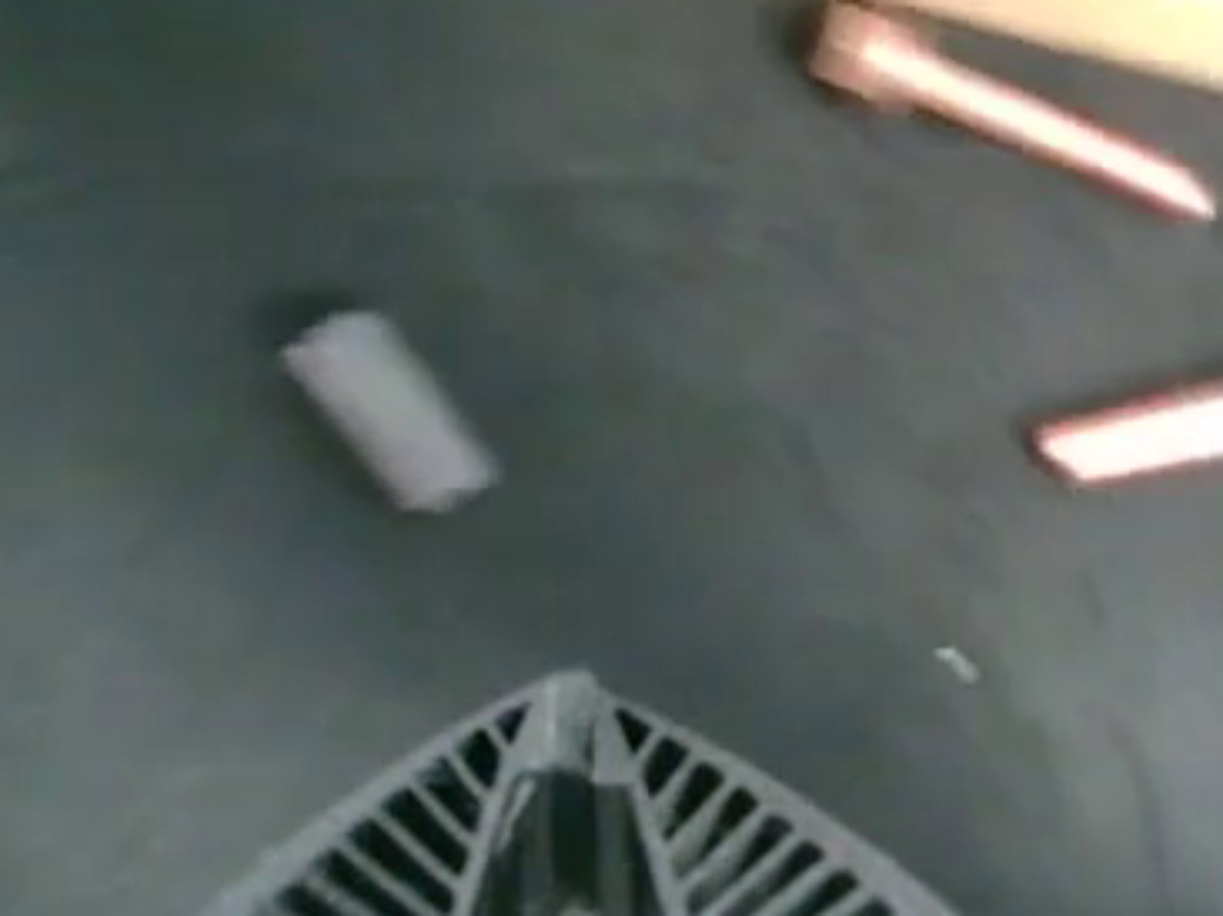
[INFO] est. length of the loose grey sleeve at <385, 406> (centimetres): 4.0
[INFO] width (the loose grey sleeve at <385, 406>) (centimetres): 2.0
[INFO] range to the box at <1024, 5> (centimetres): 28.5
